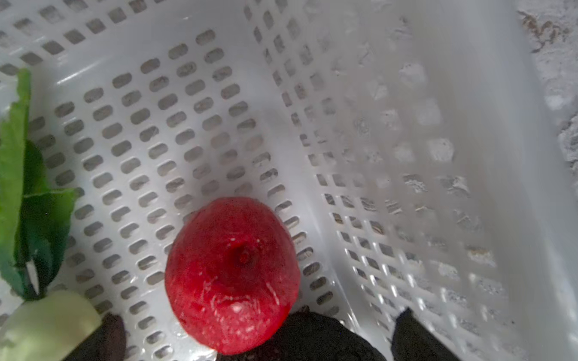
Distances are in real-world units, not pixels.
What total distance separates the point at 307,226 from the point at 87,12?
0.144 metres

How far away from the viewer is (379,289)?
15.1 centimetres

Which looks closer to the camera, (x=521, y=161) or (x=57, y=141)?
(x=521, y=161)

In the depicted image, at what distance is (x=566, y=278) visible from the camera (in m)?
0.074

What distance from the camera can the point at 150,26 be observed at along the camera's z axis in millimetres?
137

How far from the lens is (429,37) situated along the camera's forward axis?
6.7 cm

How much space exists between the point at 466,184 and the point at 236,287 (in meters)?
0.078

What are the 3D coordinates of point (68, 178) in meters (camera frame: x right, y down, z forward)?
(-0.115, -0.001, 0.138)

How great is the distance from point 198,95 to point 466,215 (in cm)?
12.5

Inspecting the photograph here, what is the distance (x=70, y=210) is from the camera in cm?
13.2

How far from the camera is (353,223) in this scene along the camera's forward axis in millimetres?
143

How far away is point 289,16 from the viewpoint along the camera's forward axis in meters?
0.106

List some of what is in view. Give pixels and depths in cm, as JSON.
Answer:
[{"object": "red fruit", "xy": [233, 274], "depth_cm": 10.6}]

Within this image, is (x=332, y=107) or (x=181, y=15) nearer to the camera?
(x=332, y=107)

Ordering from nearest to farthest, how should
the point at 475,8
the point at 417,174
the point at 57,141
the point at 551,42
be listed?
the point at 475,8
the point at 417,174
the point at 57,141
the point at 551,42

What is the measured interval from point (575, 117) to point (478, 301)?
0.178m

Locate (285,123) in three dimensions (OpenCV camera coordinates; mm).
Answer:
(-3, -29, 155)

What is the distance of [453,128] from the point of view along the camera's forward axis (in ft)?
0.239
